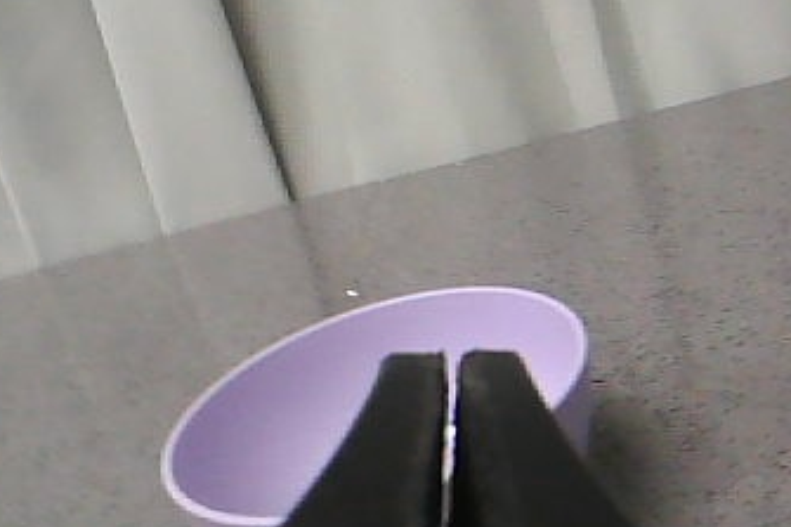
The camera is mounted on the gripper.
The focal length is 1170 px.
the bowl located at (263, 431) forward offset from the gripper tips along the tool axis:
0.23 meters
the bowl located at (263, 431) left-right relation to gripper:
Left
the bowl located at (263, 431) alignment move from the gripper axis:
0.06 meters left / 0.16 meters down
